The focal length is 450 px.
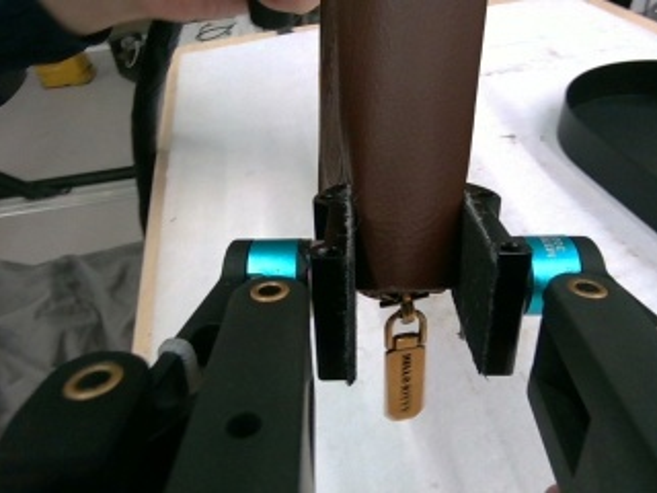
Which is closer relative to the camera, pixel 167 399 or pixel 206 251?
pixel 167 399

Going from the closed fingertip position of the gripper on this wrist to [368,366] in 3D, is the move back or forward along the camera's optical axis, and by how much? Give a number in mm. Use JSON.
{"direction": "forward", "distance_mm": 93}

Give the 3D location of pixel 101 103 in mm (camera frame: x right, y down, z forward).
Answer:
(-1012, -642, 2084)

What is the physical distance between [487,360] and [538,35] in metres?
0.50

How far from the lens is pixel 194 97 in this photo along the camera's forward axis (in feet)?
1.43

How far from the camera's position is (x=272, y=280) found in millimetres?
80

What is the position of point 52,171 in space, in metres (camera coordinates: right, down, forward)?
(-0.991, -0.271, 1.688)

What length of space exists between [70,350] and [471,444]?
27.5cm

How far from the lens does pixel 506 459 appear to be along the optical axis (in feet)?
0.55

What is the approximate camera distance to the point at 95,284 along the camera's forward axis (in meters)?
0.38

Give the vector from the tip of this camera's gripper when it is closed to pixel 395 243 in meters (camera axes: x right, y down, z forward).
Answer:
(-0.003, -0.009, -0.006)

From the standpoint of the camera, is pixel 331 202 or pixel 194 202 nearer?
pixel 331 202

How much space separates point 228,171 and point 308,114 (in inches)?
3.83

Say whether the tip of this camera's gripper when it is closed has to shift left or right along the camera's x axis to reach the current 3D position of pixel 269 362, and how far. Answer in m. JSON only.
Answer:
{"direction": "left", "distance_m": 0.026}

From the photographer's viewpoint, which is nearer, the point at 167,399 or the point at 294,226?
the point at 167,399

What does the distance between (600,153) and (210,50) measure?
42.8cm

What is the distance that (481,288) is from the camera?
0.296 ft

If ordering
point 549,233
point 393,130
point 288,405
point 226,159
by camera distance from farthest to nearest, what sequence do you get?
point 226,159 > point 549,233 > point 393,130 > point 288,405

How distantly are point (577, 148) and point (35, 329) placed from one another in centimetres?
39.3

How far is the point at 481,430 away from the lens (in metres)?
0.18

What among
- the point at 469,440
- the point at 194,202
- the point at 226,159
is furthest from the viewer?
the point at 226,159

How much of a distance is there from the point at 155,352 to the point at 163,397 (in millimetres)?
174

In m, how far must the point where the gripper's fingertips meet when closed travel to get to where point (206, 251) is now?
0.19

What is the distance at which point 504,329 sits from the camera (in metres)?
0.09

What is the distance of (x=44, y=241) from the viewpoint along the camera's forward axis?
53.38 inches

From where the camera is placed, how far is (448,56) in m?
0.09

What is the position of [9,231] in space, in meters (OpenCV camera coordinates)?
(-0.960, -0.047, 1.423)
